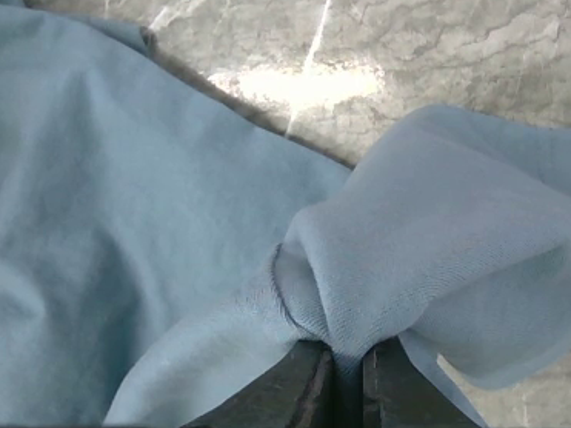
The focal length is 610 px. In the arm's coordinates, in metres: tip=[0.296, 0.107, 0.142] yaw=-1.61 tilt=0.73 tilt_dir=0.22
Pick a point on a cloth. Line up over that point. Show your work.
Cloth: at (102, 250)
Going straight down, the gripper lands at: (434, 240)
Offset right in the picture: about -0.156 m
Offset up in the picture: about -0.006 m
Picture right, in the arm's axes = (cos(yaw), sin(yaw)) = (cos(-1.61), sin(-1.61)) = (-0.039, -0.999)
Picture up, in the arm's axes = (-sin(yaw), cos(yaw)) = (0.999, -0.039)
Move = offset right * picture right + offset up * picture up = -0.156 * (-0.039, -0.999) + (-0.006) * (0.999, -0.039) = (0.000, 0.156) m
Target = tip + move = (0.296, 0.107) + (0.000, 0.156) = (0.296, 0.263) m
Distance to move = sqrt(0.000^2 + 0.156^2) = 0.156 m
Lined up already (within 0.02 m)? 0.156 >= 0.02, so no
